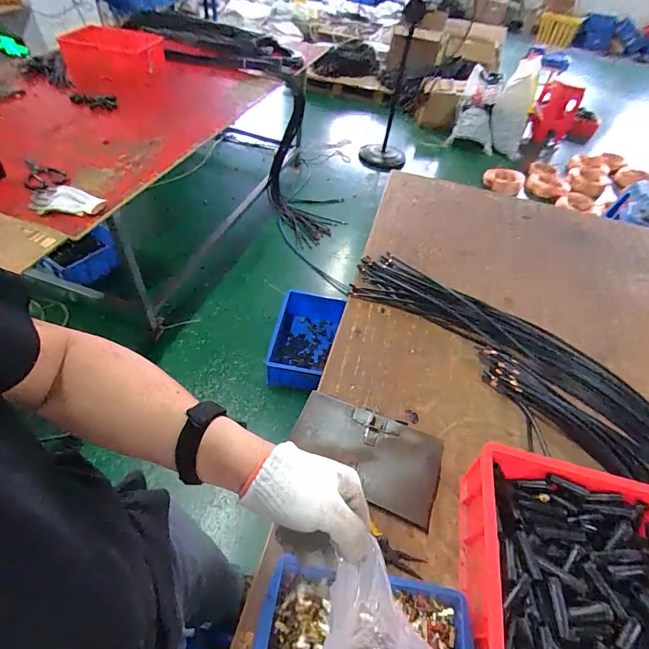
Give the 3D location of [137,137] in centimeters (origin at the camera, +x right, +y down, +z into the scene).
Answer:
(-80.9, -81.1, 166.2)

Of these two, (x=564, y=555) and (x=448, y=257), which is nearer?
(x=564, y=555)

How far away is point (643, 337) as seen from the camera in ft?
3.626

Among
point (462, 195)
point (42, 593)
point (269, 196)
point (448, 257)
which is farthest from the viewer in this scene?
point (269, 196)

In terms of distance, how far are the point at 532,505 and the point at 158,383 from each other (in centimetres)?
63.9

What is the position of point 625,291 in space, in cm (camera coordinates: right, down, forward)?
(95.9, -10.4, 122.1)

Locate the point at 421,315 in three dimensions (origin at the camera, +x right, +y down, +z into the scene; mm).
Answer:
(270, -26, 1068)

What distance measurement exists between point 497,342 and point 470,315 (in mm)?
107

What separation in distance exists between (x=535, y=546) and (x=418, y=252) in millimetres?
861

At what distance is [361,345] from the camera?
96.8 centimetres

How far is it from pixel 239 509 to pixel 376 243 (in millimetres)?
1077

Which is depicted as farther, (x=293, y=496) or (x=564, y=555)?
(x=564, y=555)

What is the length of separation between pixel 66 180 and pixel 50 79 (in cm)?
96.9

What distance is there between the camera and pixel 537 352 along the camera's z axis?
1000mm

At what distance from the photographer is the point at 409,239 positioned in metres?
1.271

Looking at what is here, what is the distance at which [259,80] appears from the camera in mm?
2032

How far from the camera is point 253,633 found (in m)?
0.592

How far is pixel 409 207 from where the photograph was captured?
1.448 m

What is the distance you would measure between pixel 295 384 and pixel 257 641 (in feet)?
4.099

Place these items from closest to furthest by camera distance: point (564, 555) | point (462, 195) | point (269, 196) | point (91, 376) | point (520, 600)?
1. point (91, 376)
2. point (520, 600)
3. point (564, 555)
4. point (462, 195)
5. point (269, 196)

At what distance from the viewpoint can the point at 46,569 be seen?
0.259 meters

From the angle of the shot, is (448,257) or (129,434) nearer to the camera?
(129,434)

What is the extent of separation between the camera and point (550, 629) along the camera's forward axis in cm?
51.1
